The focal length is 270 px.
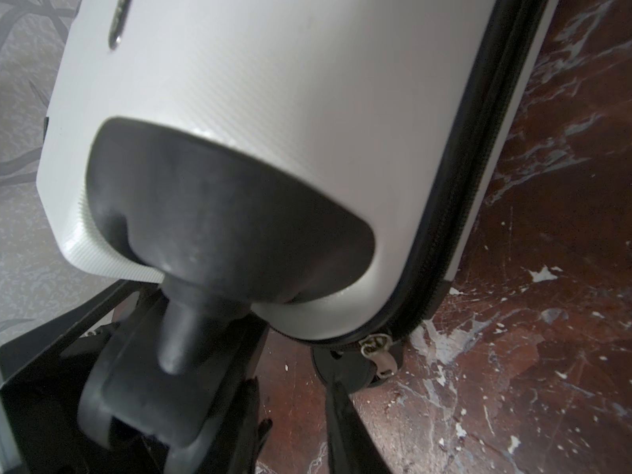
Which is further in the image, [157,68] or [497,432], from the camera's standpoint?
[497,432]

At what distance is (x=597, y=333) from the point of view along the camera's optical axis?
17.0 cm

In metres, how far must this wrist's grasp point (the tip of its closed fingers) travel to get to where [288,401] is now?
0.209

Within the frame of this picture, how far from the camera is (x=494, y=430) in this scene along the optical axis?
185 millimetres

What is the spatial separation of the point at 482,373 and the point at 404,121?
7.29 inches

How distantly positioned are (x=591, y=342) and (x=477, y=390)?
0.067 m

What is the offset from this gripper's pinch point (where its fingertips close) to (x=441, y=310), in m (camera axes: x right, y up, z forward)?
(0.105, -0.001, 0.119)

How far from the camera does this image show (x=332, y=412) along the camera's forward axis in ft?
0.254

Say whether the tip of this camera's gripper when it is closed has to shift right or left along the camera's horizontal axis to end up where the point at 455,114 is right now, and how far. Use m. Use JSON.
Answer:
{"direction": "right", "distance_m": 0.058}

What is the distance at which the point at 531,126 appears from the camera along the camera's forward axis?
0.205 m

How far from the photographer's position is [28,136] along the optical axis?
1.570 feet

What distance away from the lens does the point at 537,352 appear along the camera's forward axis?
0.181 m

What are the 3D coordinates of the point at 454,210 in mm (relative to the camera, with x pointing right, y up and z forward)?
(53, 10, 110)

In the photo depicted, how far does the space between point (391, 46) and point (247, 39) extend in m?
0.036

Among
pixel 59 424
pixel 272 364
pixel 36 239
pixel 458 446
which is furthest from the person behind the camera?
pixel 36 239

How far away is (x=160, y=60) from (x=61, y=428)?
156mm

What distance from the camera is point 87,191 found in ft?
0.210

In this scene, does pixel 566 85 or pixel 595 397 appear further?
pixel 566 85

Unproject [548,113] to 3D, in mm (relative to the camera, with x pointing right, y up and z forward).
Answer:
(157, 79, 201)

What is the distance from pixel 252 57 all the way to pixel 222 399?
83 mm

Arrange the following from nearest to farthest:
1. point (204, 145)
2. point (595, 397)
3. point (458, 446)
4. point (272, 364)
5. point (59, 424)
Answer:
point (204, 145)
point (59, 424)
point (595, 397)
point (458, 446)
point (272, 364)

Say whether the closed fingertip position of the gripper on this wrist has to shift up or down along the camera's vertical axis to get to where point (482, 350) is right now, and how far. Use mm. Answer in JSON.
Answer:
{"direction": "down", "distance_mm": 22}

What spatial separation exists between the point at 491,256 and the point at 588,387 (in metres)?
0.081

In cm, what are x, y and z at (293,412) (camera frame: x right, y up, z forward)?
(-2.4, -16.5, 26.6)

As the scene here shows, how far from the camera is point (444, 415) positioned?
200 millimetres

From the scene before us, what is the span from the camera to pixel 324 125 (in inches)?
2.41

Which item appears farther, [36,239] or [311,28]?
[36,239]
